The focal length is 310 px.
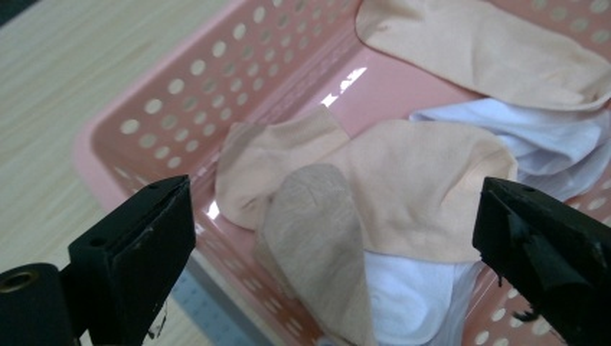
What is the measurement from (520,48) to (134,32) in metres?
0.300

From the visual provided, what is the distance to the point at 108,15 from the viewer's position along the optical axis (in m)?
0.266

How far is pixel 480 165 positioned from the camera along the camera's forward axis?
0.588 ft

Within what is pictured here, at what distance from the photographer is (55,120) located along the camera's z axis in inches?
9.29

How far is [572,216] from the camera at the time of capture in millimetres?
67

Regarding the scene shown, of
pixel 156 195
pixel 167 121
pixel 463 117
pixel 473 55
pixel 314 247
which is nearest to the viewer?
pixel 156 195

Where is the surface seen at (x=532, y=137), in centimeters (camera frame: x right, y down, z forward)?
(12.4, -1.9, 16.9)

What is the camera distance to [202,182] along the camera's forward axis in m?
0.210

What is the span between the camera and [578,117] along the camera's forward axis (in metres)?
0.194

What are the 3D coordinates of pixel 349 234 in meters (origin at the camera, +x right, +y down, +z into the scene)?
(0.020, 0.028, 0.144)

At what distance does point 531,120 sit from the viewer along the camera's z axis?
0.656ft

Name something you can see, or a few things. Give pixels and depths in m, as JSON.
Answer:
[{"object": "tan sheer sock", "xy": [317, 238], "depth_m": 0.141}, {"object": "peach sock", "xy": [425, 179], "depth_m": 0.175}, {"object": "basket wall", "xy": [216, 65], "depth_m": 0.170}]

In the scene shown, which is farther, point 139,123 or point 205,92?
point 205,92

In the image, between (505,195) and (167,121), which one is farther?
(167,121)

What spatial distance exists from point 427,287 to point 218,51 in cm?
17.2

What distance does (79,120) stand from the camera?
0.771 feet

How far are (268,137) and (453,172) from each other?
4.51 inches
